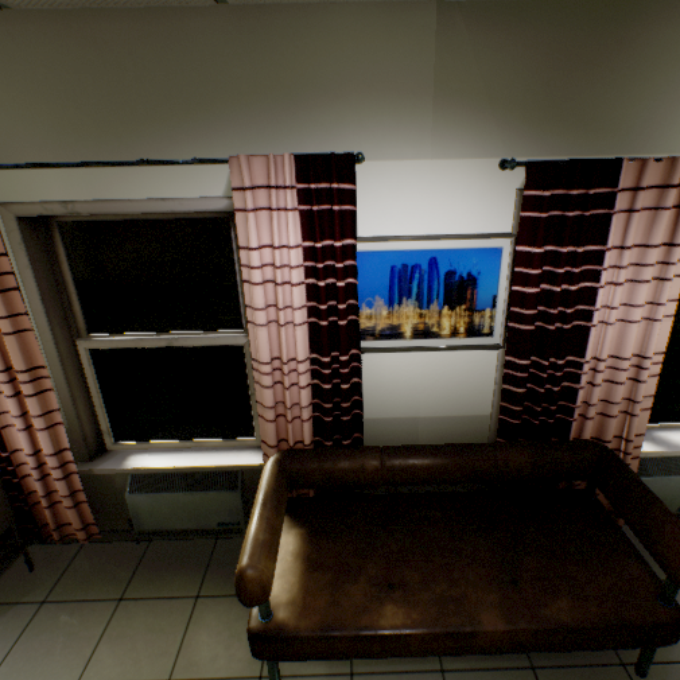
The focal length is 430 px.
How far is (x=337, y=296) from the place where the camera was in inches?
94.3

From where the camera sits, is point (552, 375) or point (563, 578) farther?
point (552, 375)

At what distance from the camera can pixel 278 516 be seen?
226cm

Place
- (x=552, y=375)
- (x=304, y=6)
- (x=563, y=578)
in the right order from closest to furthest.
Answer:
1. (x=304, y=6)
2. (x=563, y=578)
3. (x=552, y=375)

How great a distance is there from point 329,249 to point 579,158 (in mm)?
1438

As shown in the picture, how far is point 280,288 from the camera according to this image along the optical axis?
2354 millimetres

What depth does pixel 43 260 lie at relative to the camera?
2.60 m

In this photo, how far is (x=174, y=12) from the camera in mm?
2089

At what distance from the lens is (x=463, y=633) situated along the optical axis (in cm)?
200

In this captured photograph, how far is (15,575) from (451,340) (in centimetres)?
341

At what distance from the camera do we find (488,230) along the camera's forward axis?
2.44 meters

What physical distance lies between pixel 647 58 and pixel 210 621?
13.0 ft

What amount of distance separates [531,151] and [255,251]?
1.57 m

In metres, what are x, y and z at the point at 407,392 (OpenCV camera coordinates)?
(0.45, 0.35, 2.83)

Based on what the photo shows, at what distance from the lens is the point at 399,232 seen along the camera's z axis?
245 centimetres

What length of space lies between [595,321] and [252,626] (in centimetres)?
244

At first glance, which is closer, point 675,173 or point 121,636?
point 675,173

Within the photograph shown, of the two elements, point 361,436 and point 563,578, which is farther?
point 361,436

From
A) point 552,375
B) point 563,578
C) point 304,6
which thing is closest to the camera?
point 304,6

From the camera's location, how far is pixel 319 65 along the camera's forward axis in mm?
2156

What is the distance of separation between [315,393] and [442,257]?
112 cm

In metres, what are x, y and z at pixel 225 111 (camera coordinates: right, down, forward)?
(-0.58, -1.17, 2.24)

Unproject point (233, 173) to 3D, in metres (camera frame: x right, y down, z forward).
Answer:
(-0.53, -0.84, 2.21)
